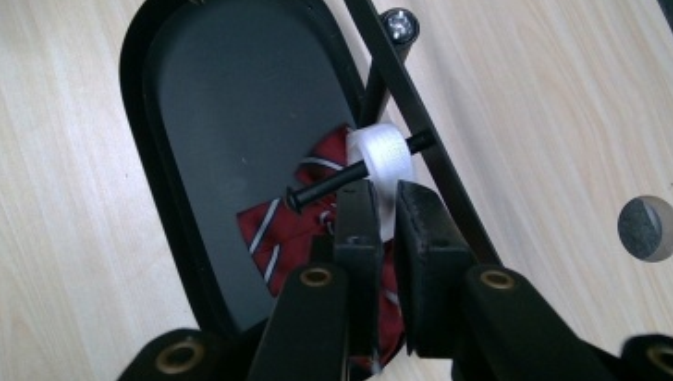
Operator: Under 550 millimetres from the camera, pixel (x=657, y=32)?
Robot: Yes.
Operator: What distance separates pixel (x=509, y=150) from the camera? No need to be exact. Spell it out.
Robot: Two hundred ninety-eight millimetres.
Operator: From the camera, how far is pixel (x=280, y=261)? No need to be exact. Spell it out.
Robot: Two hundred eighty-five millimetres.
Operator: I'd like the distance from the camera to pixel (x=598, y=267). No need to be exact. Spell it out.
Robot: Two hundred ninety-two millimetres.
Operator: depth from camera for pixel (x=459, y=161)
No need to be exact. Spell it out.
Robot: Two hundred ninety-nine millimetres.
